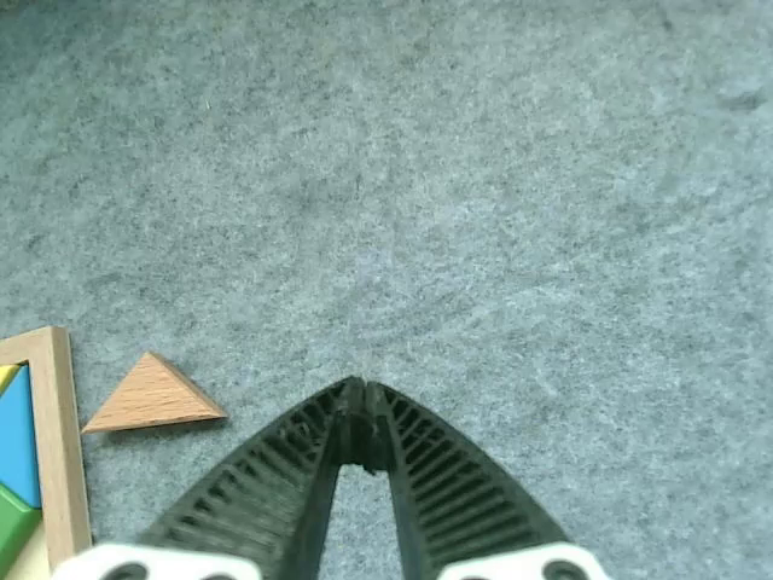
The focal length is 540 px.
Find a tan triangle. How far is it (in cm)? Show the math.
Location: (153, 395)
Endpoints: (145, 353), (154, 424)
Span in the image = √((154 - 145)² + (424 - 353)²) = 72 px
Actual span ≈ 2.4 cm
Depth = focal length × actual span / span in the image = 540 × 2.4 / 72 = 18.0 cm
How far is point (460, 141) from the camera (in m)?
0.197
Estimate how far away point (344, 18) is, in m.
0.217
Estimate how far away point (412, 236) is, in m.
0.191
